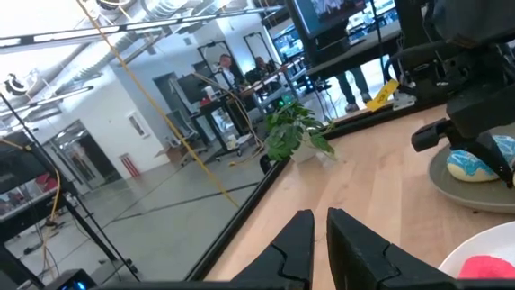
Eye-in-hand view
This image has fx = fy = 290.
From the wrist camera view, how far is the blue sprinkled donut at (475, 164) from the fingertips?
A. 23.0 centimeters
B. 45.9 centimeters
C. 64.9 centimeters
D. 32.5 centimeters

D.

